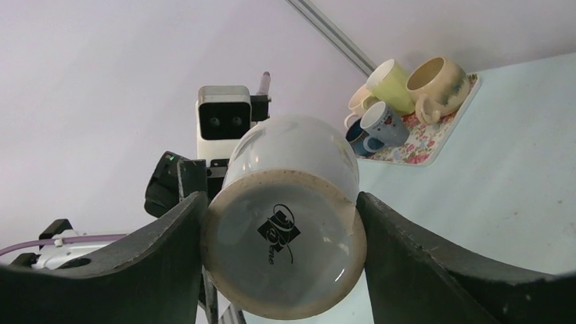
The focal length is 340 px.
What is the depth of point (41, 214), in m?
0.744
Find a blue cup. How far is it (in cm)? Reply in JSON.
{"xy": [365, 144], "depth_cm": 74.3}
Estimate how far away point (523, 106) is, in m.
0.510
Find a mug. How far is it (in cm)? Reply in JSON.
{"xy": [438, 83], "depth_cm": 59.1}
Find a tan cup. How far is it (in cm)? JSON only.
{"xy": [362, 100], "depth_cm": 75.6}
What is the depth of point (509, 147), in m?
0.482
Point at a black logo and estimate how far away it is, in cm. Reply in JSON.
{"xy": [279, 230], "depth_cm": 12.3}
